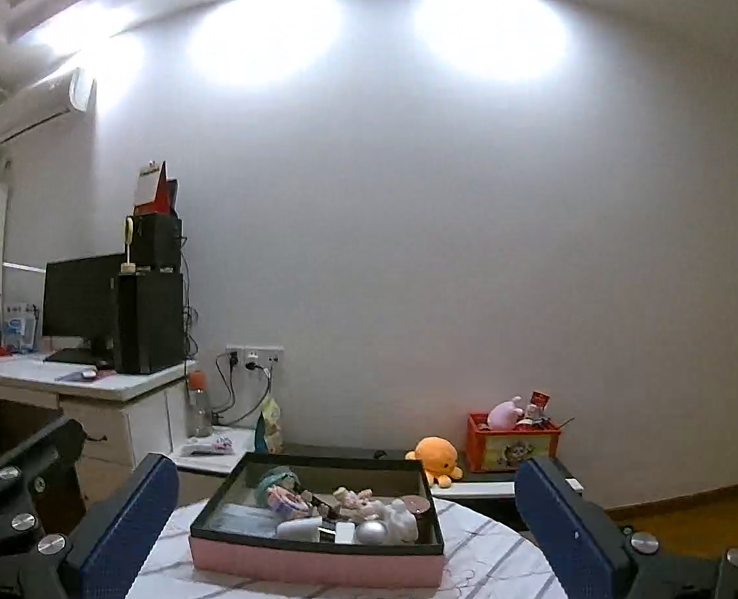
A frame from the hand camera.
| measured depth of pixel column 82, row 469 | 1.05 m. |
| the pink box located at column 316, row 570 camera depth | 0.35 m. |
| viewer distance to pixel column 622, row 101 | 1.46 m. |
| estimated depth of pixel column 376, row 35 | 1.53 m. |
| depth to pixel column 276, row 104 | 1.55 m. |
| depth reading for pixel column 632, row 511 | 1.45 m. |
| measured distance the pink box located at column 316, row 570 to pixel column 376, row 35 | 1.88 m. |
